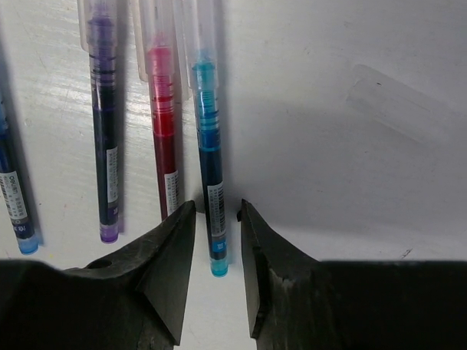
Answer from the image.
Operator: Would the pen cap at [97, 5] remain out ahead of the end effector after it moves 7cm forward?
(A) No
(B) Yes
Robot: A
Operator: left or right of the jaws: the pen cap at [97, 5]
(A) right
(B) left
Robot: B
